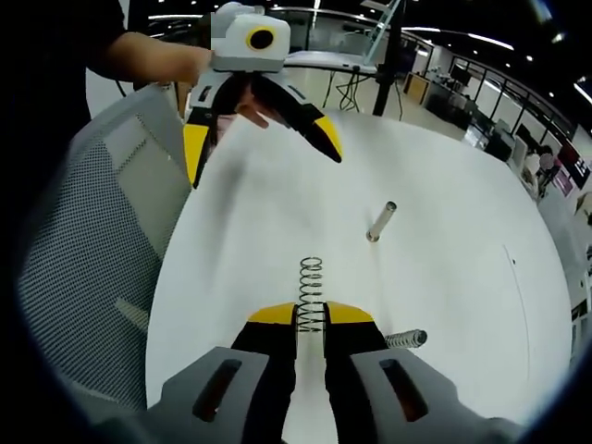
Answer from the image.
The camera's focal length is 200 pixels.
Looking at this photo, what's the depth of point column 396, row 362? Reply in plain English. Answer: That's 4.7 cm.
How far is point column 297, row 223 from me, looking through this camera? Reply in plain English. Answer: It's 23.3 cm away.
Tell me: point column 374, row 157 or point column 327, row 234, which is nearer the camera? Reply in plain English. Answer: Point column 327, row 234 is the nearer one.
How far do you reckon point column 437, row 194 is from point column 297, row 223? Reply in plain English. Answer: I'd say 26.5 cm.
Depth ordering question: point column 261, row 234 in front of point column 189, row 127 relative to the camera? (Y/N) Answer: N
